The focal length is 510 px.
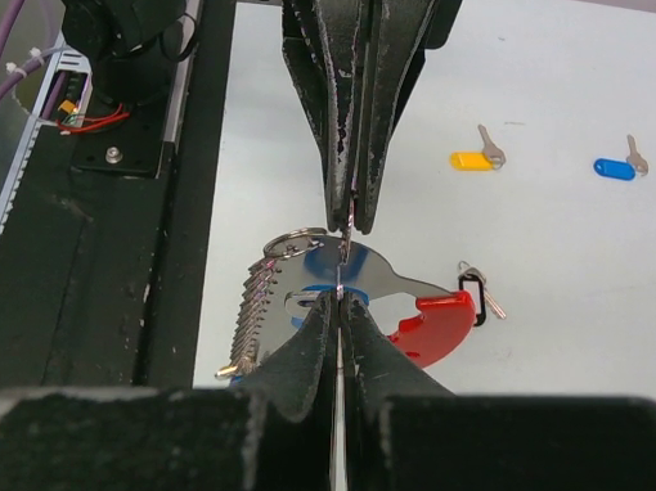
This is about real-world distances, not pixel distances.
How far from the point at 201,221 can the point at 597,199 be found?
39.8cm

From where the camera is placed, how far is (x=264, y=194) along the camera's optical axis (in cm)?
45.7

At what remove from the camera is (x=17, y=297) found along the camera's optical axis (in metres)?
0.38

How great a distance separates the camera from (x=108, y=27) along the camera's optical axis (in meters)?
0.38

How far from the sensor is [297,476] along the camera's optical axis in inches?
2.06

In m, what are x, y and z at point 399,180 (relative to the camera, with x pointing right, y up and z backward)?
(0.069, 0.063, -0.487)

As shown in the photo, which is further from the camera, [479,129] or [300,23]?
[479,129]

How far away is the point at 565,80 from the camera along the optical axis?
595 millimetres

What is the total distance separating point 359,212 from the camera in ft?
0.50

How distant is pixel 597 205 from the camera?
0.51m

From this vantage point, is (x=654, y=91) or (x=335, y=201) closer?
(x=335, y=201)

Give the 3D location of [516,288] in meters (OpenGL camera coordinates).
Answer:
(0.170, -0.039, -0.448)

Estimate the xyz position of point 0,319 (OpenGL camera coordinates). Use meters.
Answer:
(-0.236, -0.053, -0.367)

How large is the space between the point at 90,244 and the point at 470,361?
0.32m

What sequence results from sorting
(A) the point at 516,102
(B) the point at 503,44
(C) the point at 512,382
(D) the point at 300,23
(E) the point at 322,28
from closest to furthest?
(E) the point at 322,28 → (D) the point at 300,23 → (C) the point at 512,382 → (A) the point at 516,102 → (B) the point at 503,44

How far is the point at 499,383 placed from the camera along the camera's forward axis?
15.87 inches

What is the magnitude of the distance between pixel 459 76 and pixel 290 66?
44.7 centimetres

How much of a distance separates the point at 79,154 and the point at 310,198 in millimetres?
204

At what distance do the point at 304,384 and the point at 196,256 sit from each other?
35.3 centimetres

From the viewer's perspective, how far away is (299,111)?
1.672ft

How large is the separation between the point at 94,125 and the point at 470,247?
1.170ft

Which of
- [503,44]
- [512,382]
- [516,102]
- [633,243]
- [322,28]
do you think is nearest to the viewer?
[322,28]
